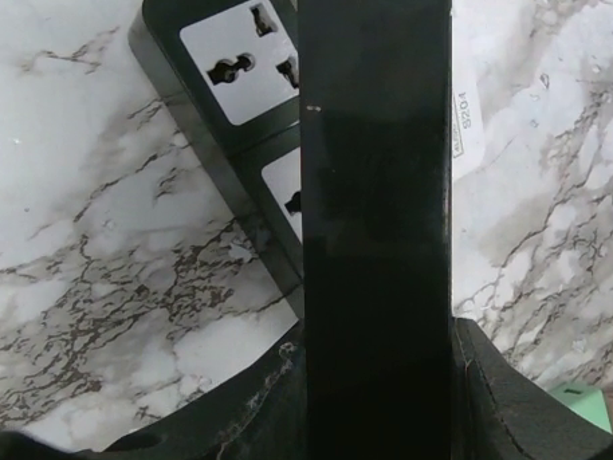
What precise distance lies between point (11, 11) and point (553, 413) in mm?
211

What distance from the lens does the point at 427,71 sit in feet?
0.392

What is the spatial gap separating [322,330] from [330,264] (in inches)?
0.55

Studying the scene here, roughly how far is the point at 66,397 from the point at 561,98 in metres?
0.268

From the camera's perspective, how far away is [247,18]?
0.204 m

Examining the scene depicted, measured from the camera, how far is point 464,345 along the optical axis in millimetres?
117

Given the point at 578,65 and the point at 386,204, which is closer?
the point at 386,204

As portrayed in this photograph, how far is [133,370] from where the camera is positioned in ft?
0.722

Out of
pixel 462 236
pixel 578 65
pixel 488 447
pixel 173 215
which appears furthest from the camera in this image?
pixel 578 65

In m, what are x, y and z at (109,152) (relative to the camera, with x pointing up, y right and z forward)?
(0.027, -0.067, 0.221)

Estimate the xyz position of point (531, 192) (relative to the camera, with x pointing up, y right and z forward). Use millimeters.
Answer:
(20, 117, 289)

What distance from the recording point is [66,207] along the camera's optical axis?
0.216m

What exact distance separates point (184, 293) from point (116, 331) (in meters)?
0.026

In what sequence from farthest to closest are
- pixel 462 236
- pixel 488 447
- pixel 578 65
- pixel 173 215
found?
pixel 578 65 → pixel 462 236 → pixel 173 215 → pixel 488 447

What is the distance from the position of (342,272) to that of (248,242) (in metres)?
0.118

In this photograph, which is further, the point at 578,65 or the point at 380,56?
the point at 578,65

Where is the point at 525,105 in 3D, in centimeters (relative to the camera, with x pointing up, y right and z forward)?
(6.5, 11.3, 28.9)

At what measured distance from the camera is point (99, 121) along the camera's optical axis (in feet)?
0.724

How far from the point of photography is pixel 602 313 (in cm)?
30.5

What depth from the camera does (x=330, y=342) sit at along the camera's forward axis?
12.3cm

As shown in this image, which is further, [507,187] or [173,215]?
[507,187]

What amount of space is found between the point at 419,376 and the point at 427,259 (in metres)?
0.025

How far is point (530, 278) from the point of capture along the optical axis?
0.287 m
